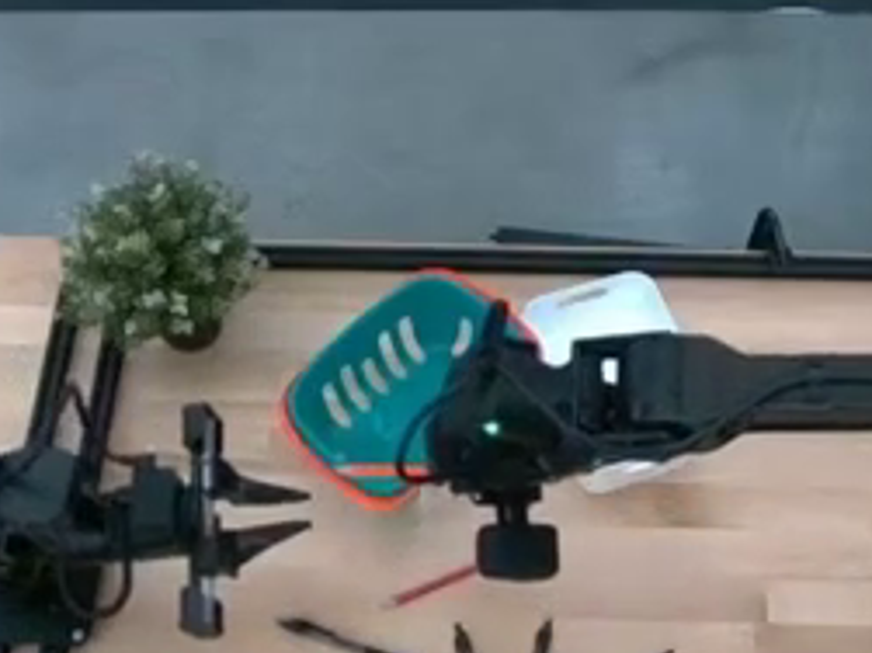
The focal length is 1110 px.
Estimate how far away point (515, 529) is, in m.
0.818
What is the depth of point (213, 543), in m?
0.838
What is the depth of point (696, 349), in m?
0.696
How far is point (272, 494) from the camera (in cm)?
86.8
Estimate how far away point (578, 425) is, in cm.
70.8
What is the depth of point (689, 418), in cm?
67.6
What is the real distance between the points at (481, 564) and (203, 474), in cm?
24.1
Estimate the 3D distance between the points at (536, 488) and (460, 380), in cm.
15.3
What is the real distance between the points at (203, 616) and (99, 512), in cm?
12.1
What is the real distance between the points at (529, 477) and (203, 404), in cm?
27.0
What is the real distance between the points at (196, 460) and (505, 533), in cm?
26.4
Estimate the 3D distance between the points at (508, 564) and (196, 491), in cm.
25.6
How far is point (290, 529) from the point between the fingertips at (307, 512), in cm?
2.1
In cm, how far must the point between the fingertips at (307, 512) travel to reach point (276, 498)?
2.7
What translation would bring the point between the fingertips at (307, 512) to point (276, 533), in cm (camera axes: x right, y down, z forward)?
-2.2, 1.5, -1.4
